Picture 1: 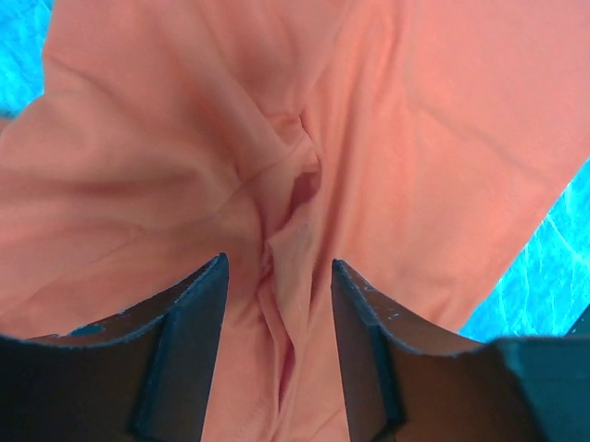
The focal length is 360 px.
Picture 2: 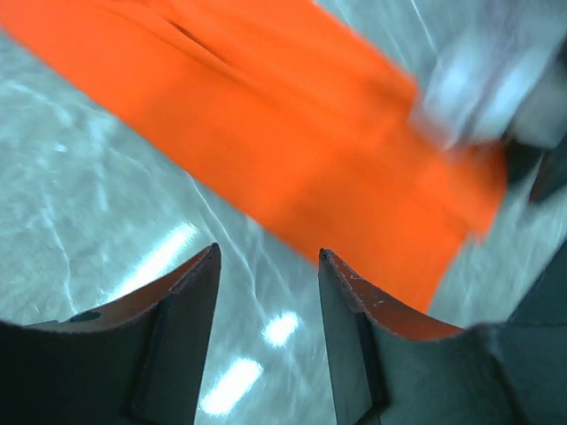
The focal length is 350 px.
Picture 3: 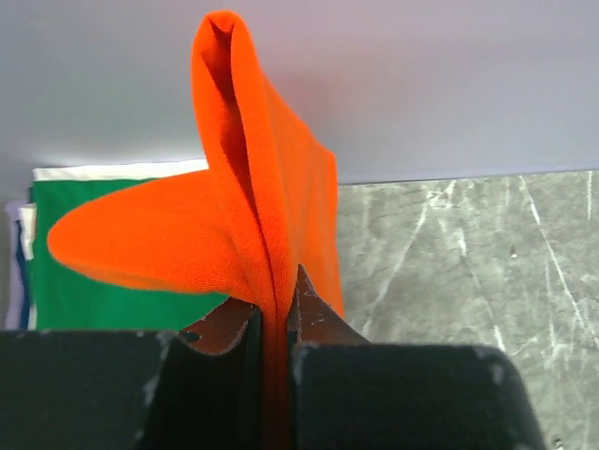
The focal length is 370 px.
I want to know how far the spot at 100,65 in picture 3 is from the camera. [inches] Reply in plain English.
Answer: Seen from the camera, the spot at 100,65 in picture 3 lies at a depth of 8.0 inches.
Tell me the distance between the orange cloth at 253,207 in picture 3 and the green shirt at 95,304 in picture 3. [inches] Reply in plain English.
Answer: Between the orange cloth at 253,207 in picture 3 and the green shirt at 95,304 in picture 3, the distance is 9.3 inches.
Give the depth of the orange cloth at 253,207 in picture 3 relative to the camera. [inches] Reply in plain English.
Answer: Seen from the camera, the orange cloth at 253,207 in picture 3 lies at a depth of 4.5 inches.
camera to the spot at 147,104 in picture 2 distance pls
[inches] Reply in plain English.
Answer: From where the picture was taken, the spot at 147,104 in picture 2 is about 12.4 inches away.
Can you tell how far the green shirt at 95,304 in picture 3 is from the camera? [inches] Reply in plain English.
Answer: Measured from the camera, the green shirt at 95,304 in picture 3 is 11.3 inches away.
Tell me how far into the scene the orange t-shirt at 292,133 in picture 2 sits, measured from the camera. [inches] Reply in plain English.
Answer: From the look of it, the orange t-shirt at 292,133 in picture 2 is 12.7 inches from the camera.
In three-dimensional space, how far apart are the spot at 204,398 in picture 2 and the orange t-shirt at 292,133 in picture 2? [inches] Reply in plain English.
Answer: Going straight from the spot at 204,398 in picture 2 to the orange t-shirt at 292,133 in picture 2 covers 9.9 inches.
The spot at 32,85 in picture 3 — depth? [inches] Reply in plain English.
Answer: The estimated depth of the spot at 32,85 in picture 3 from the camera is 8.5 inches.
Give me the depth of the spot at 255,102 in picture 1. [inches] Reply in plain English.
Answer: The spot at 255,102 in picture 1 is at a depth of 6.7 inches.
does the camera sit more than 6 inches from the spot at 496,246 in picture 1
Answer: Yes.
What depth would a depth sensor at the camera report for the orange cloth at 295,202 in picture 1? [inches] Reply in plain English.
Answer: The orange cloth at 295,202 in picture 1 has a depth from the camera of 7.4 inches.
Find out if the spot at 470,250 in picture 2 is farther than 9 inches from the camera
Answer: Yes.
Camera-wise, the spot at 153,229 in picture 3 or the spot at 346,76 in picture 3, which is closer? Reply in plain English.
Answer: Looking at the spot at 153,229 in picture 3 and the spot at 346,76 in picture 3, the camera sits closer to the spot at 153,229 in picture 3.
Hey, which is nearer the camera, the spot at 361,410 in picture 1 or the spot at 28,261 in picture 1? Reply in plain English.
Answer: Comparing the spot at 361,410 in picture 1 with the spot at 28,261 in picture 1, the nearer to the camera is the spot at 361,410 in picture 1.
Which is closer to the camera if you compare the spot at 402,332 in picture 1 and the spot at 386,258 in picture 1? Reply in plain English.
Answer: The spot at 402,332 in picture 1 and the spot at 386,258 in picture 1 differ in depth, and the closer of them is the spot at 402,332 in picture 1.
